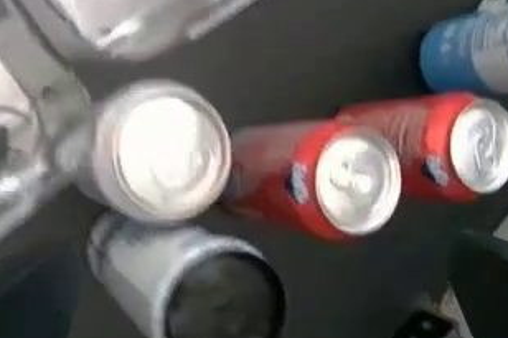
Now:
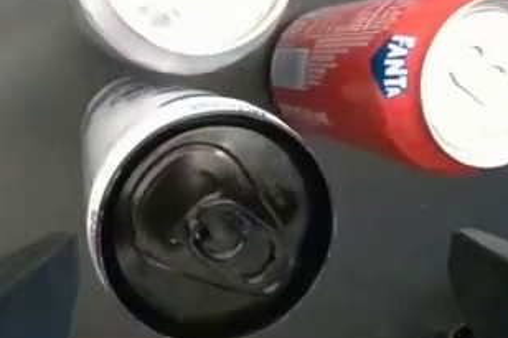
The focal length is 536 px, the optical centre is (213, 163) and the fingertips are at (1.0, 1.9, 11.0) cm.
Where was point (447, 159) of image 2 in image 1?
[341, 233]
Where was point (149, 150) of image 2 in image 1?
[185, 281]
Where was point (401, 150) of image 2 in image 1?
[314, 232]
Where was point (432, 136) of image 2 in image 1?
[330, 222]
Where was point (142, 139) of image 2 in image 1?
[176, 280]
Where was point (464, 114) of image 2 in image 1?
[345, 204]
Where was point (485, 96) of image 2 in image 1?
[355, 191]
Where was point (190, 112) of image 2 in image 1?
[201, 254]
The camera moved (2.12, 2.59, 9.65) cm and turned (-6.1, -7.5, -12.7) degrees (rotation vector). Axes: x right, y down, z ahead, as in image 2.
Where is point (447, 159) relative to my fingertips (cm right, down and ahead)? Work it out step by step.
Match in image 1: (341, 233)
Lens distortion: small
With the camera's turn undone = (341, 233) rotated by (6.1, 7.5, 12.7) degrees = (403, 213)
Parallax in y = 213 - 159 = 54 px
Pixels from centre = 213 - 163 = 50 px
Depth = (focal length × move down - pixels from centre × move ahead) / parallax = (536 × 2.59 - 50 × 9.65) / 54 = (1388.24 - 482.5) / 54 = 905.74 / 54 = 16.8 cm
Right of the camera = (x - centre x) × depth / focal length = (447 - 213) × 16.8 / 536 = 7.3 cm
Down from the camera = (y - centre y) × depth / focal length = (159 - 163) × 16.8 / 536 = -0.1 cm
Offset = (right, down, depth) - fingertips = (7.3, -0.1, 16.8) - (1.0, 1.9, 11.0) = (6.3, -2.0, 5.8) cm
Between the fingers? no
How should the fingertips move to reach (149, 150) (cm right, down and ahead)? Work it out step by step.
Match in image 1: (185, 281)
Lens distortion: small
With the camera's turn undone = (185, 281) rotated by (6.1, 7.5, 12.7) degrees = (236, 221)
Parallax in x = 236 - 149 = 87 px
Pixels from centre = 236 - 213 = 23 px
Depth = (focal length × move right - pixels from centre × move ahead) / parallax = (536 × 2.12 - 23 × 9.65) / 87 = (1136.32 - 221.95) / 87 = 914.37 / 87 = 10.5 cm
Right of the camera = (x - centre x) × depth / focal length = (149 - 213) × 10.5 / 536 = -1.3 cm
Down from the camera = (y - centre y) × depth / focal length = (150 - 163) × 10.5 / 536 = -0.3 cm
Offset = (right, down, depth) - fingertips = (-1.3, -0.3, 10.5) - (1.0, 1.9, 11.0) = (-2.3, -2.2, -0.5) cm
Between the fingers? no
